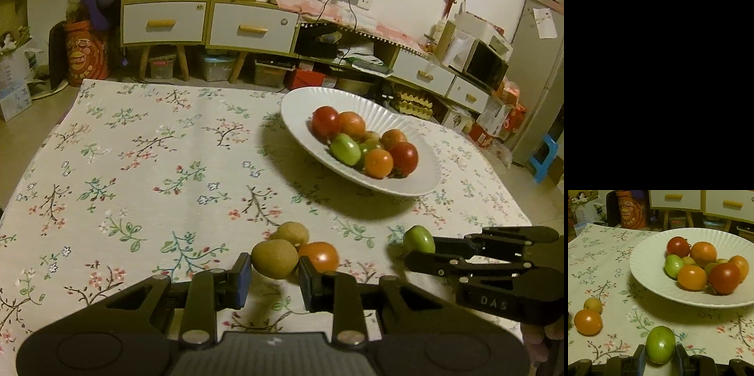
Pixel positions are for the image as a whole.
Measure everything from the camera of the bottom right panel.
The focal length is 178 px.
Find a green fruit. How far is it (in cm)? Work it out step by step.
Pixel: (661, 344)
Opposite edges: (657, 364), (664, 325)
Span in pixels = √((664 - 657)² + (364 - 325)²) = 40 px
Actual span ≈ 3.3 cm
Depth = focal length × actual span / span in pixels = 178 × 3.3 / 40 = 14.7 cm
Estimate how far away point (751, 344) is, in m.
0.170
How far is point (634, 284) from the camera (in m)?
0.263
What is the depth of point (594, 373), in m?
0.081
